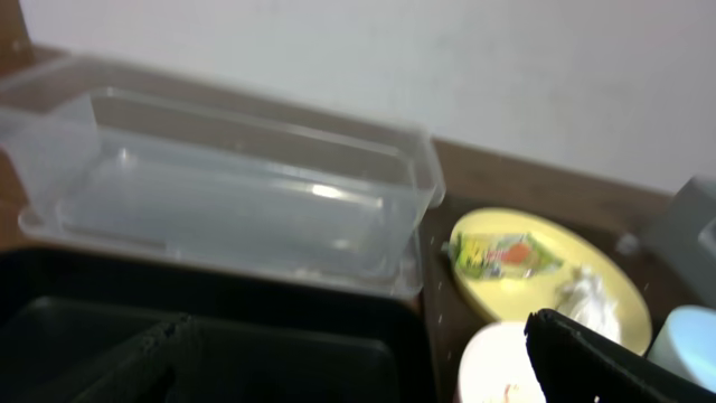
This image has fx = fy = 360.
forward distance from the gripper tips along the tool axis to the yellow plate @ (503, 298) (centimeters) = 18.5
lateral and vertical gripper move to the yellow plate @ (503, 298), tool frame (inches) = right by 5.1, then down by 5.9
